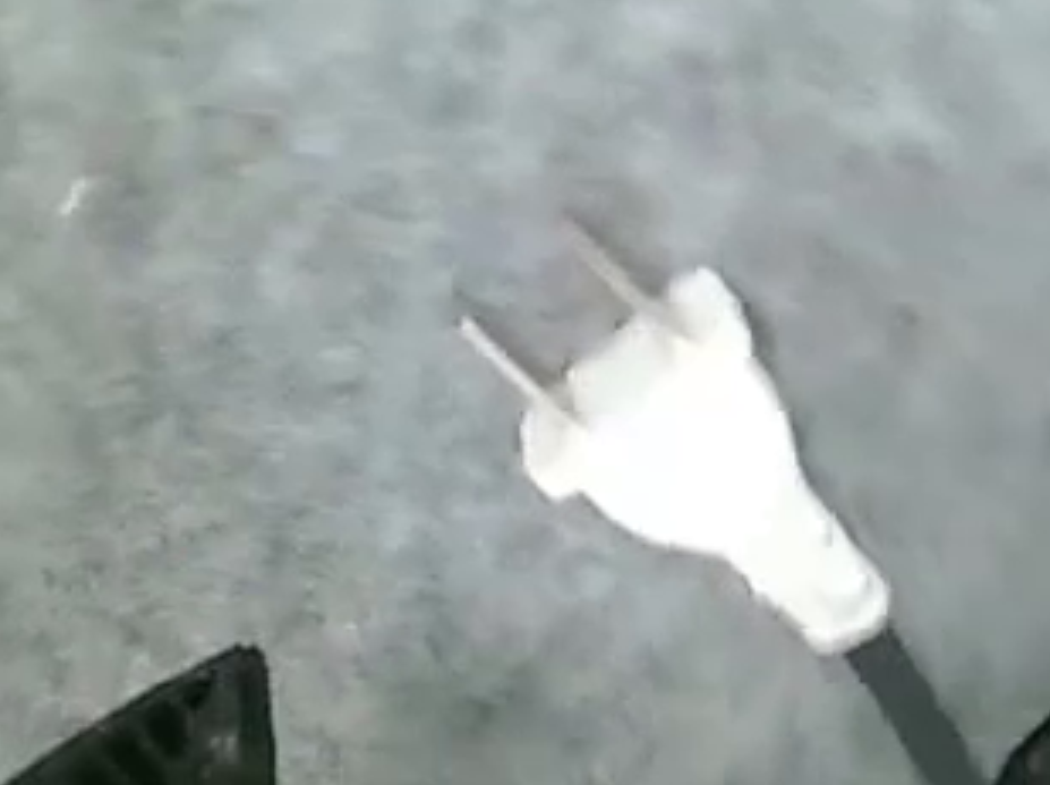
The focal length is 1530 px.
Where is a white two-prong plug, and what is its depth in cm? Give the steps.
Pixel: (664, 426)
Edges: (592, 500), (778, 402)
Size in pixels = √((778 − 592)² + (500 − 402)²) = 210 px
Actual size ≈ 2.1 cm
Distance = focal length × actual size ÷ size in pixels = 1530 × 2.1 ÷ 210 = 15.3 cm
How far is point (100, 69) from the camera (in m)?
0.138
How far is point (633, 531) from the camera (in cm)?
15.6
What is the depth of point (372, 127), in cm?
13.9
